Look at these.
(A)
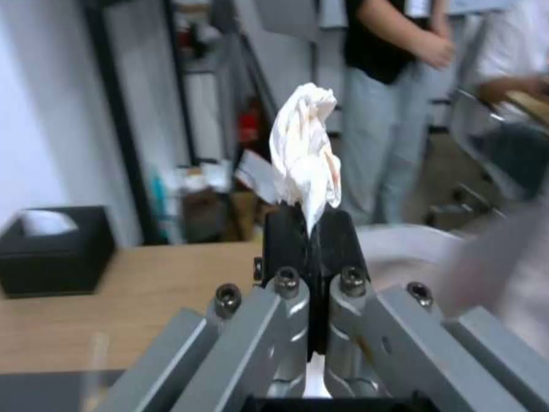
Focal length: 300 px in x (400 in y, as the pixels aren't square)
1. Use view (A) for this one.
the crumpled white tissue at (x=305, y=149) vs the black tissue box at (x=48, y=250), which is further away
The black tissue box
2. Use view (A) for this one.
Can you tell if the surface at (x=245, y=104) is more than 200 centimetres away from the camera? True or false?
True
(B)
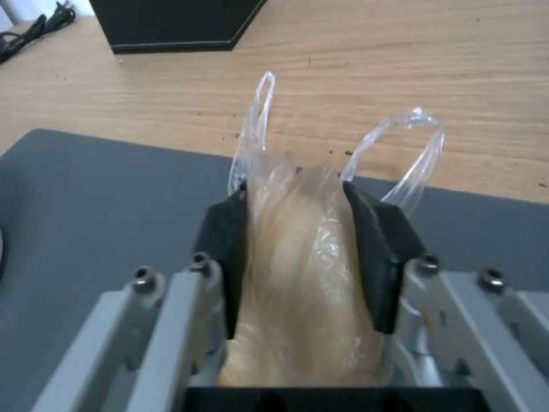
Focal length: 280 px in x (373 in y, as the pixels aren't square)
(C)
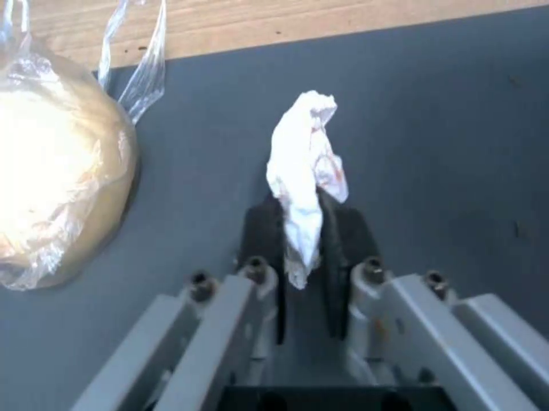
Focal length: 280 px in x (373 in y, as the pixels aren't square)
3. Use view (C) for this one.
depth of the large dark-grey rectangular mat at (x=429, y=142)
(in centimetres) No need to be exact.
15 centimetres
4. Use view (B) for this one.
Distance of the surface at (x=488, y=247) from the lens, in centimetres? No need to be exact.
13 centimetres
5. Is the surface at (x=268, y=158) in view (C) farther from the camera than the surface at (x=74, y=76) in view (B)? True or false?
False
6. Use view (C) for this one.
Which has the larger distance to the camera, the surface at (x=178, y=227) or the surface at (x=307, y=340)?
The surface at (x=178, y=227)
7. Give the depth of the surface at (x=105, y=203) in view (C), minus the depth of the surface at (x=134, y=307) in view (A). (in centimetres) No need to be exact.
-48 centimetres
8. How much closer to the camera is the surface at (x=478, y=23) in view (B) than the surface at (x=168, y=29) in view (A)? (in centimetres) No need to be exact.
88 centimetres
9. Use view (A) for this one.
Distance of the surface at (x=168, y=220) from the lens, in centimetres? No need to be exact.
102 centimetres
